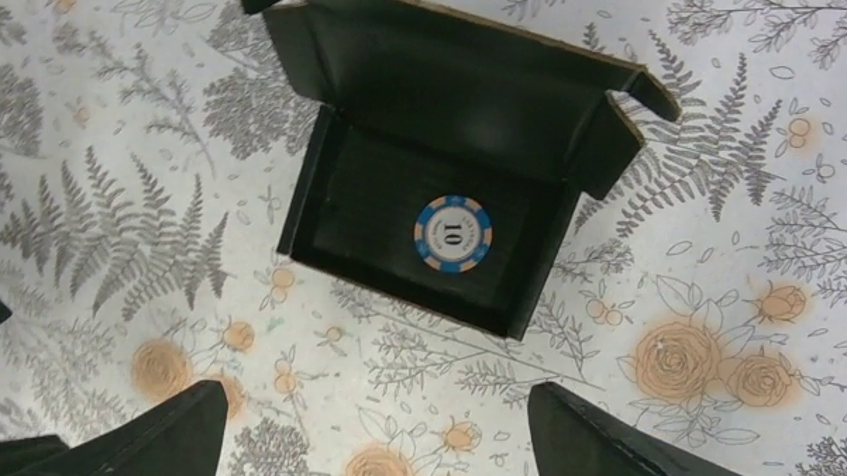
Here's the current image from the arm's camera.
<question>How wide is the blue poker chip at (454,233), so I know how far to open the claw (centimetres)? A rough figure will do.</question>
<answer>about 4 centimetres</answer>
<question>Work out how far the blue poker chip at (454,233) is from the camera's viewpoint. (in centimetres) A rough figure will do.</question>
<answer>about 32 centimetres</answer>
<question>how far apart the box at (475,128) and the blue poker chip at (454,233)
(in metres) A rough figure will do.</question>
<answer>about 0.06 metres</answer>
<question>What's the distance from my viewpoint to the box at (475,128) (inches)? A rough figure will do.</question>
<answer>about 11 inches</answer>
